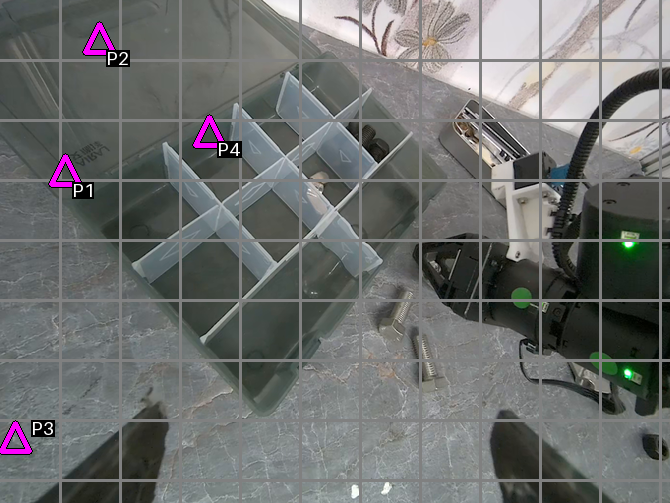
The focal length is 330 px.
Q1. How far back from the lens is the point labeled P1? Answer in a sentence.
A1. Relative to the camera, the point labeled P1 sits at a depth of 9.8 inches.

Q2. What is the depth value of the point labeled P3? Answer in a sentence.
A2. The distance from the camera to the point labeled P3 comes out to 8.3 inches.

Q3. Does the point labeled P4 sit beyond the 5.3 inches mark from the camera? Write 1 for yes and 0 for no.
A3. 1

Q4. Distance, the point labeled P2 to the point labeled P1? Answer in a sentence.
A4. The real-world distance between the point labeled P2 and the point labeled P1 is approximately 6.1 inches.

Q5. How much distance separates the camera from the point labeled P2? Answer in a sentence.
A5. In camera coordinates, the point labeled P2 has a depth of 12.3 inches.

